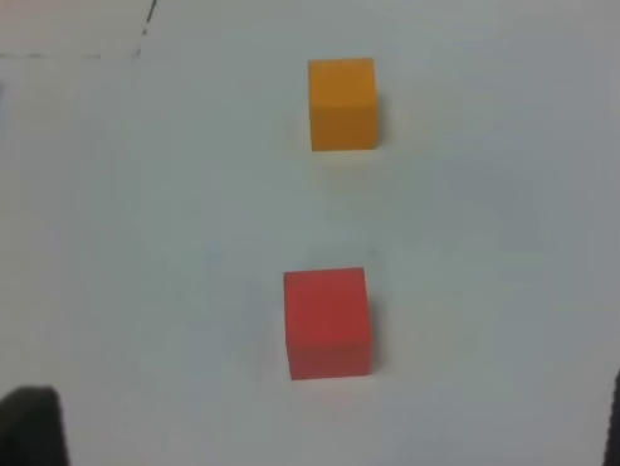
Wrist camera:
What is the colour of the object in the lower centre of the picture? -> Red
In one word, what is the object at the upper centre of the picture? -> Block
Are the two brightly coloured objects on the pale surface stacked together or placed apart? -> They are placed apart from each other.
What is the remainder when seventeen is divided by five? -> Two
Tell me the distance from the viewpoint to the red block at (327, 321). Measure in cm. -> 34.6 cm
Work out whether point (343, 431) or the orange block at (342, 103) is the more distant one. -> the orange block at (342, 103)
